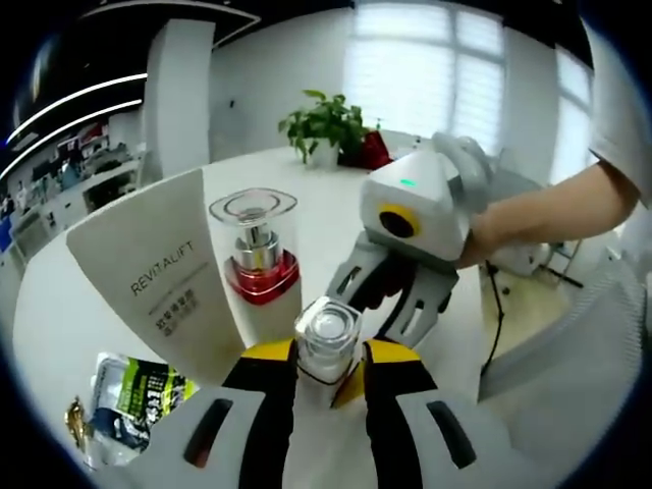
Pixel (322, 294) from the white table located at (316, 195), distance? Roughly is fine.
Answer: 15 in.
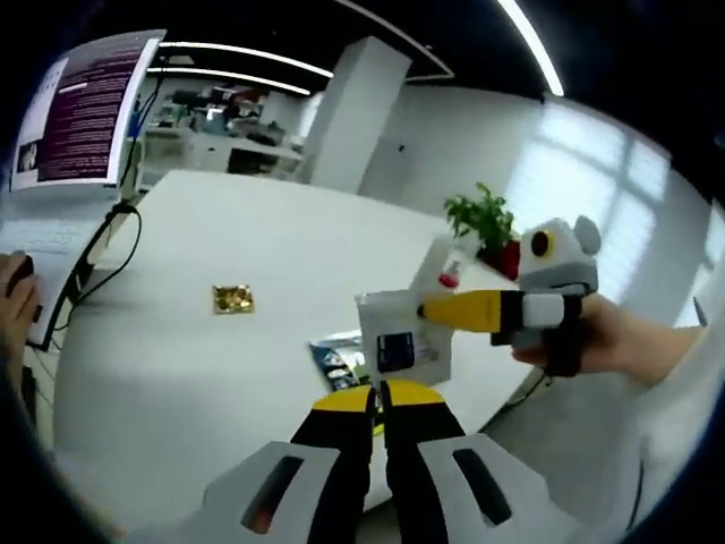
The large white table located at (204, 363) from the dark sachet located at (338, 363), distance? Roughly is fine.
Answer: 7 in.
